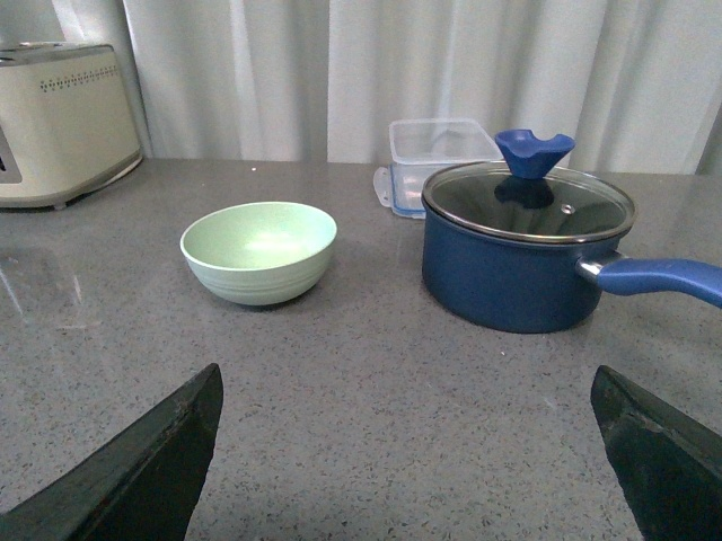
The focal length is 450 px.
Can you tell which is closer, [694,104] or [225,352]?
[225,352]

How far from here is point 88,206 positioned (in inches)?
22.79

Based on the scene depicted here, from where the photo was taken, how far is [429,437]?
0.884ft

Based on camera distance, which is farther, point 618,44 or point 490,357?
point 618,44

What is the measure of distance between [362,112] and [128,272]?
1.414 ft

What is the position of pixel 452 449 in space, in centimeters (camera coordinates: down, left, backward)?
(10.2, -5.4, -26.2)

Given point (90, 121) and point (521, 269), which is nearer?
point (521, 269)

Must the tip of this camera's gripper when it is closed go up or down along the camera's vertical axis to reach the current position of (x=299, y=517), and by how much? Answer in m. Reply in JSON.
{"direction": "down", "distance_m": 0.101}

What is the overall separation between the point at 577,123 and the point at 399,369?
1.845 ft

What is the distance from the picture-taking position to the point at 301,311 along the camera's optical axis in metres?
0.381

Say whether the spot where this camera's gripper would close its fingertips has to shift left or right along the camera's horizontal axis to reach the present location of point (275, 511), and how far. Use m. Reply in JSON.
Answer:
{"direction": "left", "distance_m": 0.052}

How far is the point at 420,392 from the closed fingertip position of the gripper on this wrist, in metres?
0.211

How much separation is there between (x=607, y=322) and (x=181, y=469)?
37.1 cm

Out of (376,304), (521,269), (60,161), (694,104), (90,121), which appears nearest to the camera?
(521,269)

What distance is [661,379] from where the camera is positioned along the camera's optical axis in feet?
1.026

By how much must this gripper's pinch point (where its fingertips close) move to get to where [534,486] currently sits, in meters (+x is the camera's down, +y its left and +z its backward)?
(0.092, -0.086, -0.141)

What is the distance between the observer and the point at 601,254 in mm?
316

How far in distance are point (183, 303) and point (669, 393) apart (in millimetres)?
379

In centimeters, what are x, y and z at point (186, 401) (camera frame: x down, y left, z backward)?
(2.3, 3.3, -8.3)

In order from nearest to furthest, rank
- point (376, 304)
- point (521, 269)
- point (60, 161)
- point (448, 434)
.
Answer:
1. point (448, 434)
2. point (521, 269)
3. point (376, 304)
4. point (60, 161)

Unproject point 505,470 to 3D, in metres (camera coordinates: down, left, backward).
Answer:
(0.109, -0.081, -0.250)

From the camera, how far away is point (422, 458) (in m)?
0.257

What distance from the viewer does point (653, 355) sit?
33.4cm

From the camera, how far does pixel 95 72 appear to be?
610 mm

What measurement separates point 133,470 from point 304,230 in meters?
0.379

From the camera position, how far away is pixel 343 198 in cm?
60.8

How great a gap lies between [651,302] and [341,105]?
50.8 cm
